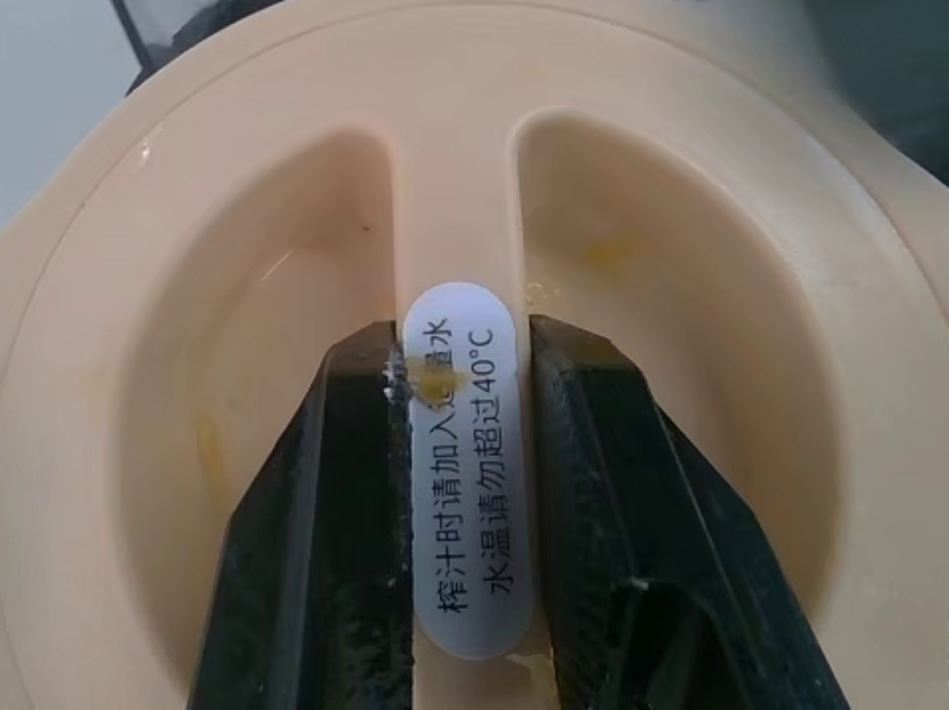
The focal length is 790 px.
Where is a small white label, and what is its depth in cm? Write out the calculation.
Pixel: (474, 589)
Endpoints: (459, 282), (476, 658)
Span in pixels = √((476 - 459)² + (658 - 282)²) = 376 px
True span ≈ 4.1 cm
Distance = focal length × true span / span in pixels = 790 × 4.1 / 376 = 8.6 cm
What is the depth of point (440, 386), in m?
0.087
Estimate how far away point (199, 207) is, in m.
0.105
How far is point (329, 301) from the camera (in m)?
0.115
